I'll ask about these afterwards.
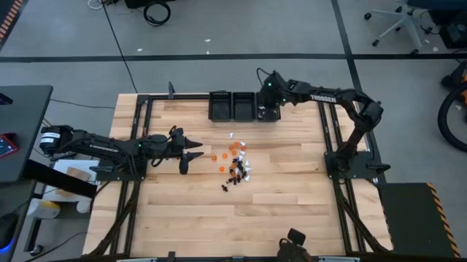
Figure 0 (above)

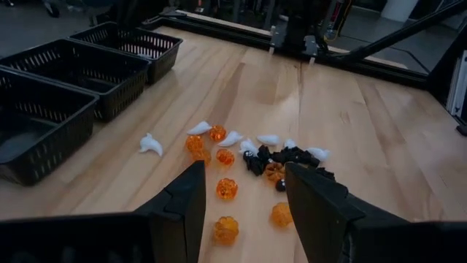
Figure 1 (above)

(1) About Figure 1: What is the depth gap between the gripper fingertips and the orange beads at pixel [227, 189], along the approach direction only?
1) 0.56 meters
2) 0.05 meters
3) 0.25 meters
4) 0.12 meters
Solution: 4
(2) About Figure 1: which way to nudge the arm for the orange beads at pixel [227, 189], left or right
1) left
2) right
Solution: 1
